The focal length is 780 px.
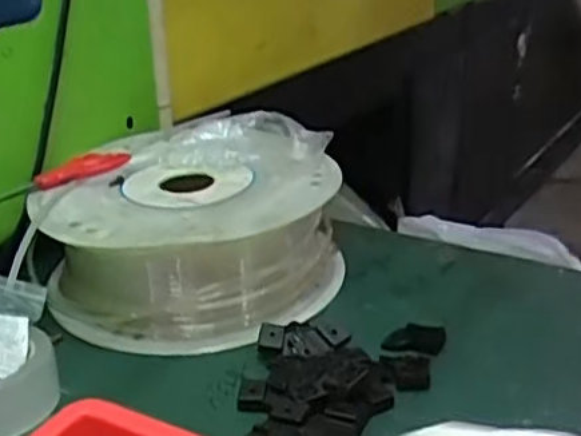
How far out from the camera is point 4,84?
30.22 inches

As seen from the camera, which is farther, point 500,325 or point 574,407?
point 500,325

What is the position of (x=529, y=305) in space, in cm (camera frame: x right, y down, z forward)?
(21.6, 7.9, 71.2)

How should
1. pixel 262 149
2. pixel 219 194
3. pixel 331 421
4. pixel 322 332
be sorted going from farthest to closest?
pixel 262 149
pixel 219 194
pixel 322 332
pixel 331 421

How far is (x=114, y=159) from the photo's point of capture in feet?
2.646

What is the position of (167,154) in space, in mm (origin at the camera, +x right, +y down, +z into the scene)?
(-132, -68, 833)

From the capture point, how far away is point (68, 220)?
27.81 inches

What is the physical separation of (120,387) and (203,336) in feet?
0.342

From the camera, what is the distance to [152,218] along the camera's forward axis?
69.9 cm

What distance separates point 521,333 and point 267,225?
0.238m

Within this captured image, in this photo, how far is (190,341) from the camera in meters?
0.722

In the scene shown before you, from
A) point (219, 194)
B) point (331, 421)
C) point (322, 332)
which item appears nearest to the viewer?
point (331, 421)

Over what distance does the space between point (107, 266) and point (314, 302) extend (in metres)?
0.201

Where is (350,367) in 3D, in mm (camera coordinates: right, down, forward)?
(48, 120, 631)

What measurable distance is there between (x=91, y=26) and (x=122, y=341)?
0.383 meters

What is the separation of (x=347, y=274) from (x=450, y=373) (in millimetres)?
192

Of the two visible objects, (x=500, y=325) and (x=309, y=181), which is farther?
(x=309, y=181)

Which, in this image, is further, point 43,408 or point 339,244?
point 339,244

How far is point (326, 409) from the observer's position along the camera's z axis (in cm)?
58.4

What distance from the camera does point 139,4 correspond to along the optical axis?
0.912 m

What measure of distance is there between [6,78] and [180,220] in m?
0.243

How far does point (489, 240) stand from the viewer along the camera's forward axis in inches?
66.00

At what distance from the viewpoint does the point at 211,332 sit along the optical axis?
72.7cm
